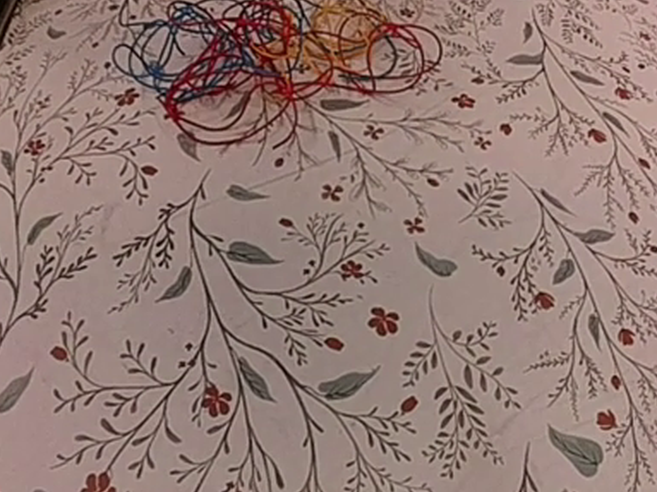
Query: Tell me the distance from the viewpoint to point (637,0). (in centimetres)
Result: 55.3
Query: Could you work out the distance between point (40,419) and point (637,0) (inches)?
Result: 26.5
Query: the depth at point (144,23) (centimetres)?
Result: 46.9
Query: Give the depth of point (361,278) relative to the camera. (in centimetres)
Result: 32.0
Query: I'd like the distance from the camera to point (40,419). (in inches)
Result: 10.4
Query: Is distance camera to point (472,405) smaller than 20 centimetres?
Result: no
